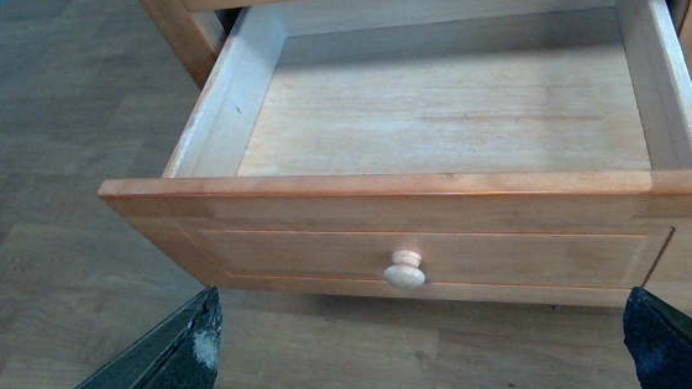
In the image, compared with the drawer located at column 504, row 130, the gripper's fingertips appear lower.
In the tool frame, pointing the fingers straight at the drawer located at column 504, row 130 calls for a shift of 9.9 centimeters right and 9.0 centimeters down.
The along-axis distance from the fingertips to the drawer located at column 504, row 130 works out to 29.7 centimeters.
